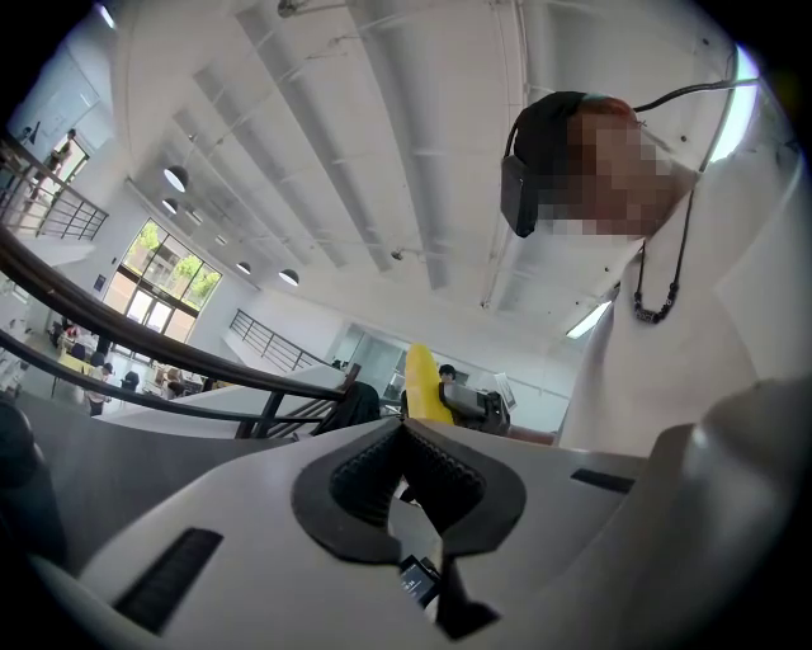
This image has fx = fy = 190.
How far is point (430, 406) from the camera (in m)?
0.199
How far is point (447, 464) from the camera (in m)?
0.069
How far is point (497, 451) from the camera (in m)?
0.066
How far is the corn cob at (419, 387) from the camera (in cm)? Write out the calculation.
Real size ≈ 4.1 cm
Endpoints: (406, 391), (439, 382)
Size in pixels = √((439 − 406)² + (391 − 382)²) = 34 px
Distance = focal length × real size / size in pixels = 190 × 4.1 / 34 = 22.9 cm
